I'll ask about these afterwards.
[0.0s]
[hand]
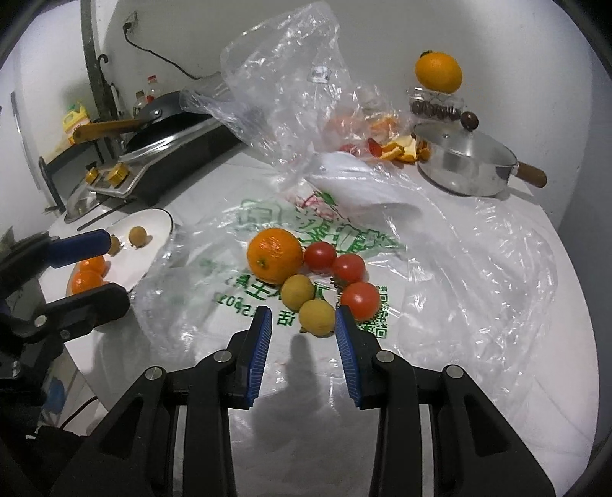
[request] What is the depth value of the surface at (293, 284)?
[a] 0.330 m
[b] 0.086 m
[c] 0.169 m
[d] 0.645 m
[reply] c
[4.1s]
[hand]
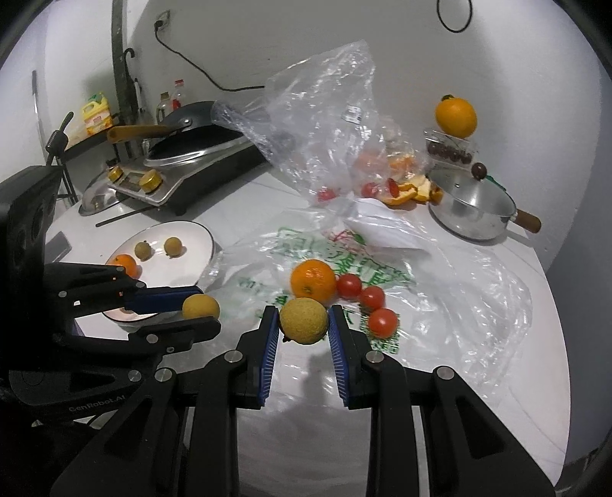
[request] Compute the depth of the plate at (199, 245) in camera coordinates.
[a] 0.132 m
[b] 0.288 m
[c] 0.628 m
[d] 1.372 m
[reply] b
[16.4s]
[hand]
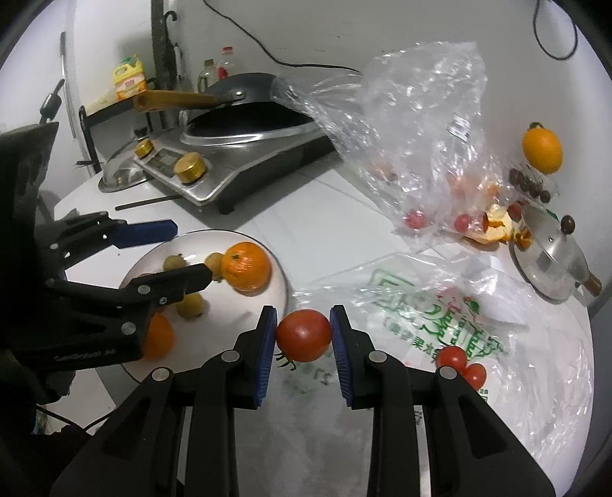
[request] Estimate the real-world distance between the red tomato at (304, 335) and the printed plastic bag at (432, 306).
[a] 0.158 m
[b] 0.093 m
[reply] a
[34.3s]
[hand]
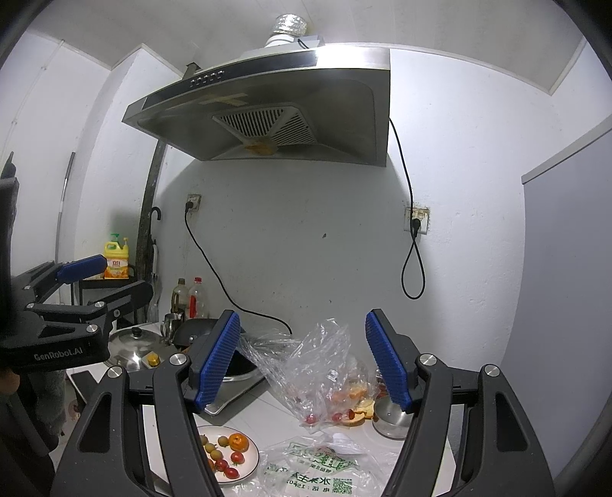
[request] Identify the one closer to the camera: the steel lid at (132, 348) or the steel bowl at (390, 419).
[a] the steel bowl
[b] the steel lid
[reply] a
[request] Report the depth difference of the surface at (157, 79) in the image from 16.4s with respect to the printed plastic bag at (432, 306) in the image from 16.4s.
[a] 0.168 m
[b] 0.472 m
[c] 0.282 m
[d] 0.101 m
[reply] b
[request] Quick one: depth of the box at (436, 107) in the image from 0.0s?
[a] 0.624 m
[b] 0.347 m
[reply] b
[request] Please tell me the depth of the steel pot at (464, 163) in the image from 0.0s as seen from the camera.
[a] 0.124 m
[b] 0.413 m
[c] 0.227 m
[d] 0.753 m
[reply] c
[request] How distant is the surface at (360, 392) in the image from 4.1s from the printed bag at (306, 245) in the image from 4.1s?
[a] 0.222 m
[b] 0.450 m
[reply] a
